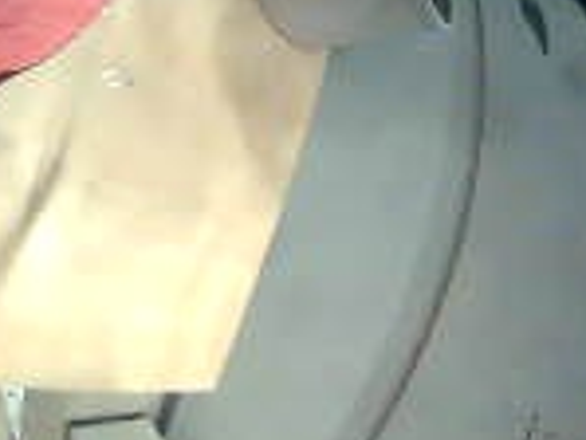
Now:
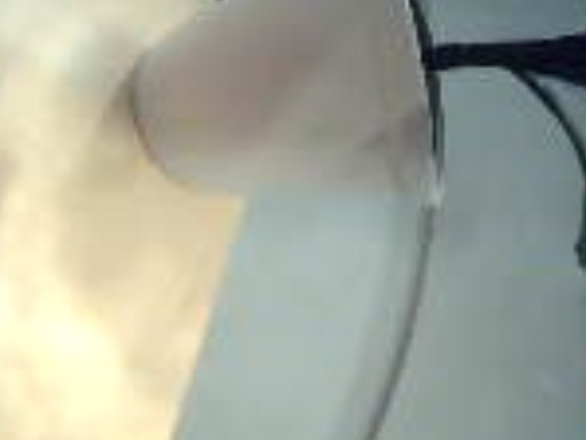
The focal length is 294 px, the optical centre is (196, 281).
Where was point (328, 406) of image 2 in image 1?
[395, 284]
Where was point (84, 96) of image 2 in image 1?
out of view
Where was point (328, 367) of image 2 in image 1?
[395, 248]
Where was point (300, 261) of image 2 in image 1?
[370, 158]
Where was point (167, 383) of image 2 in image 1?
[273, 177]
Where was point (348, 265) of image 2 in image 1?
[412, 159]
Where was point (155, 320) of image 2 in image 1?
[268, 121]
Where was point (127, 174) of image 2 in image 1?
[252, 22]
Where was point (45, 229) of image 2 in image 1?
[206, 38]
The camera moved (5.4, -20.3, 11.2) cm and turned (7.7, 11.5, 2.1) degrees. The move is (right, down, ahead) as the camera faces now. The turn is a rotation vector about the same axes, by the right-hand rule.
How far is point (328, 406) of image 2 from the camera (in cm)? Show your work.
Same point in image 1: (395, 284)
Lens distortion: too large to triangulate
Depth by eye ≈ 61.5 cm
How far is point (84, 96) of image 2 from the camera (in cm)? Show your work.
Same point in image 1: out of view, so can't triangulate
Depth by eye ≈ 19.7 cm
